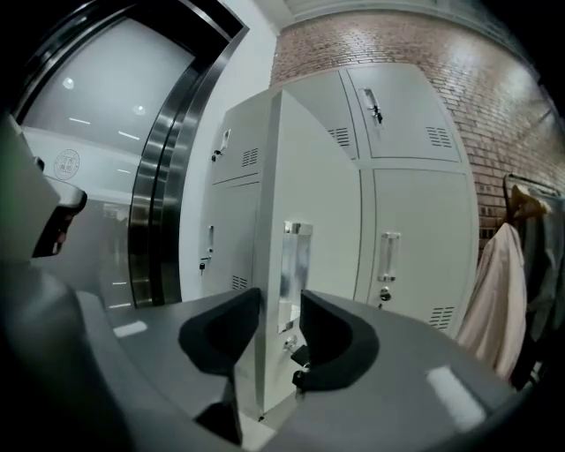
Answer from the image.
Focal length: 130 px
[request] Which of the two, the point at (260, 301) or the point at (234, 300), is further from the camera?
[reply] point at (260, 301)
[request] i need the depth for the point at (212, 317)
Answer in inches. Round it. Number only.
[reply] 2
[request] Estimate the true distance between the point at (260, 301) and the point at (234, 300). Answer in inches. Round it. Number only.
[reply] 1
